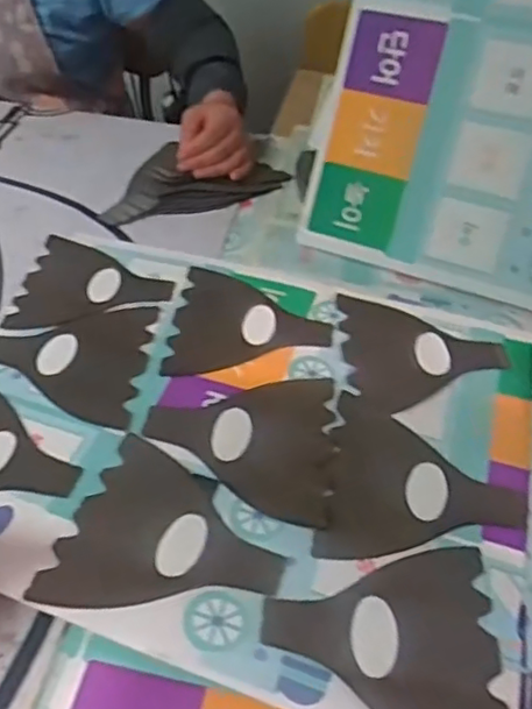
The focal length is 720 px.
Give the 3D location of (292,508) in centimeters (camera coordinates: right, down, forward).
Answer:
(1.9, 11.0, 52.1)

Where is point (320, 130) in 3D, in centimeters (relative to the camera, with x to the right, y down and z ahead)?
(5.8, -23.7, 75.6)

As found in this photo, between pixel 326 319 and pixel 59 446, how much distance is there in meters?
0.27

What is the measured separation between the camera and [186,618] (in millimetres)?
453

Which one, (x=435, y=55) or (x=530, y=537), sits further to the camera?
(x=435, y=55)

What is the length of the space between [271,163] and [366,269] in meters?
0.25

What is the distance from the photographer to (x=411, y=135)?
69.3cm

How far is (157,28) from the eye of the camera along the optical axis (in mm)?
1041

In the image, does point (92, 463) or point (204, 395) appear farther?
point (204, 395)

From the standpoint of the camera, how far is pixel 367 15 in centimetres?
69.1

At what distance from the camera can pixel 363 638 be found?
1.486 ft

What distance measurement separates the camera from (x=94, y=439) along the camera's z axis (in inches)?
21.44

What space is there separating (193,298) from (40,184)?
294 mm

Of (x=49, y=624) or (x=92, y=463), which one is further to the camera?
(x=92, y=463)

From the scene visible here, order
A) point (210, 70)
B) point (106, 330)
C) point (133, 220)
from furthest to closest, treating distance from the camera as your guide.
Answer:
point (210, 70) > point (133, 220) > point (106, 330)

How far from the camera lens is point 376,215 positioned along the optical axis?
73.6cm

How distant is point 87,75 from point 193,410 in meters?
0.70

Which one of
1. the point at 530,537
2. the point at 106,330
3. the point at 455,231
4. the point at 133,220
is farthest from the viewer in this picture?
the point at 133,220

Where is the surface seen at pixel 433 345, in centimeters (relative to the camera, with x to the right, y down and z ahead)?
(15.0, -0.9, 65.3)

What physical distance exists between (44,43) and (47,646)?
824mm

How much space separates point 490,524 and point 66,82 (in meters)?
0.88

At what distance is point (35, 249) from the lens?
0.73 metres

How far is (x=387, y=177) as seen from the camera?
723 mm
